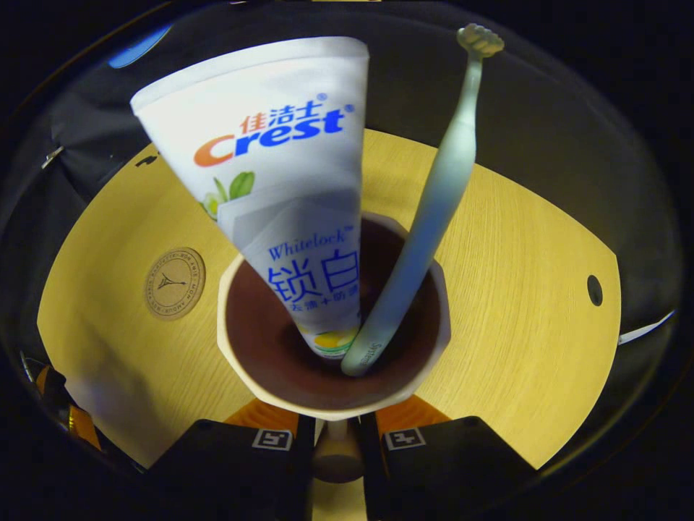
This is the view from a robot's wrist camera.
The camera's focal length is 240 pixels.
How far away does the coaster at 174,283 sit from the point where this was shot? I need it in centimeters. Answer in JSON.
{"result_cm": 19.5}

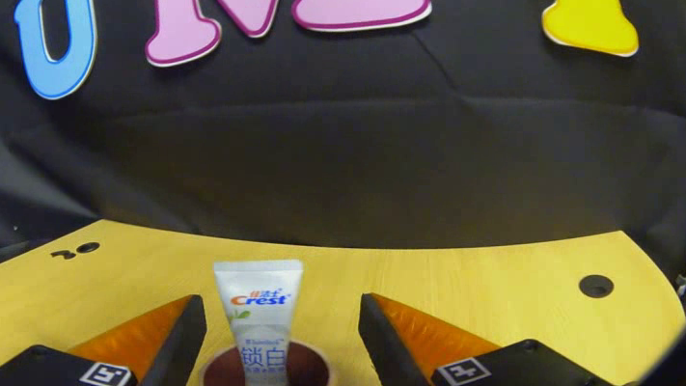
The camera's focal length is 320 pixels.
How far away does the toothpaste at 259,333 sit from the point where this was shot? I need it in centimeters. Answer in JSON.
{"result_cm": 14.5}

